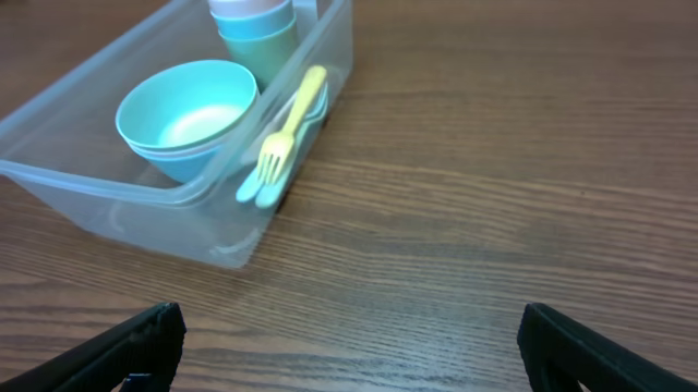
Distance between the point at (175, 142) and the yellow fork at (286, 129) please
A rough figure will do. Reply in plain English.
The distance is about 133 mm.
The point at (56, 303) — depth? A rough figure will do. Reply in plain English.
262 mm.
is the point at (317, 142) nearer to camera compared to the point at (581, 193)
No.
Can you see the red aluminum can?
No.
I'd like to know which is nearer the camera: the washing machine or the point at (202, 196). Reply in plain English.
I'd need a view that shows the washing machine, and this one doesn't.
